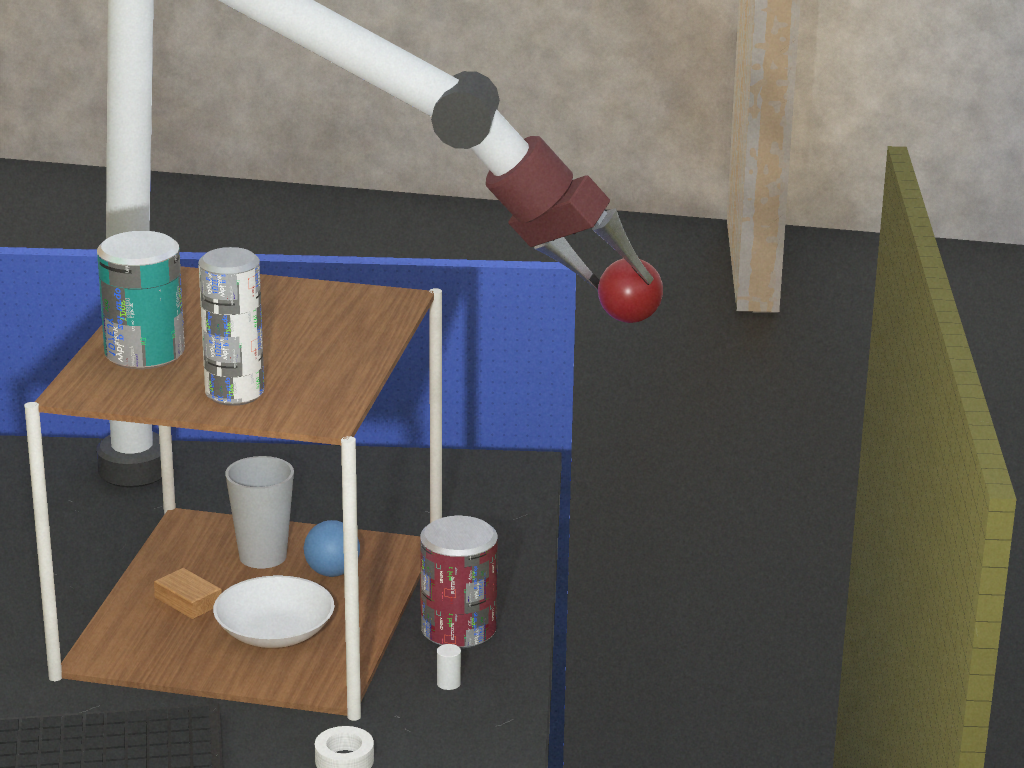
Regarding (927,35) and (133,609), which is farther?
(927,35)

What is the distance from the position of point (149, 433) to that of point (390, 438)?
360mm

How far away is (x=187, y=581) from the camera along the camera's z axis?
232.8 cm

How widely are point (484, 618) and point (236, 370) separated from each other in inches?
14.68

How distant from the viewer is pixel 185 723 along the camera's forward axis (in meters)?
2.126

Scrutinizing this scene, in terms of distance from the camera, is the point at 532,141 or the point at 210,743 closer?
the point at 210,743

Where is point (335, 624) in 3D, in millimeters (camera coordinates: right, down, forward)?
(-172, 235, 2298)

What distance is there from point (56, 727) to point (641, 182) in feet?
10.083

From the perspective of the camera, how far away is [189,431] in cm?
282.3

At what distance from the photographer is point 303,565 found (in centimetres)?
239.8

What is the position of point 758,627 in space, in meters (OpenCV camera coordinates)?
(0.373, 0.369, 3.565)

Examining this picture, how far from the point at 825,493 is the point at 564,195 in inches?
67.54

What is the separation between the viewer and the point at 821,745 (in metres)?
3.291

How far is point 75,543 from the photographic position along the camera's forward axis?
2445 millimetres

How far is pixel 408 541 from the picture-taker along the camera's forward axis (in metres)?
2.444

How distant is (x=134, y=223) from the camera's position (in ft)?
7.976

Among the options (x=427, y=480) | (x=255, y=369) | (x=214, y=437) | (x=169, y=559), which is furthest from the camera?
(x=214, y=437)
